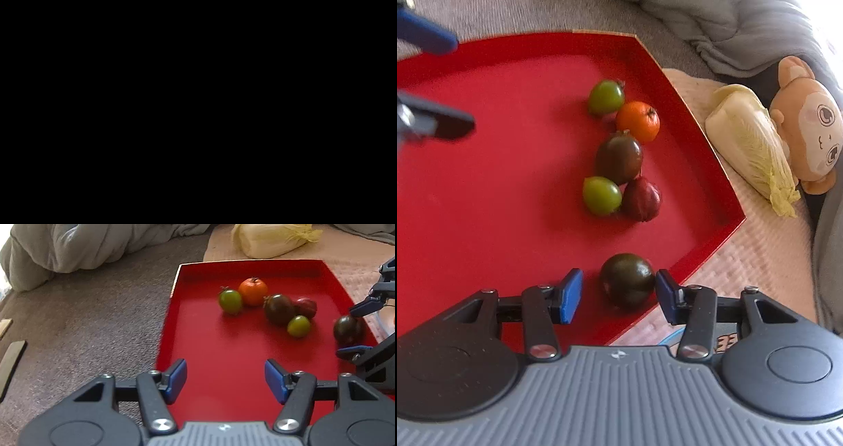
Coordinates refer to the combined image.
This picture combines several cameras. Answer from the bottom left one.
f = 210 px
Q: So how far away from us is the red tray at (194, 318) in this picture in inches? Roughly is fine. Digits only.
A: 11
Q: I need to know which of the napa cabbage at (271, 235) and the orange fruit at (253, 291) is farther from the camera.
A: napa cabbage
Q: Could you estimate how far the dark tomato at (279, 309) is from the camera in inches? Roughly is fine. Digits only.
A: 10
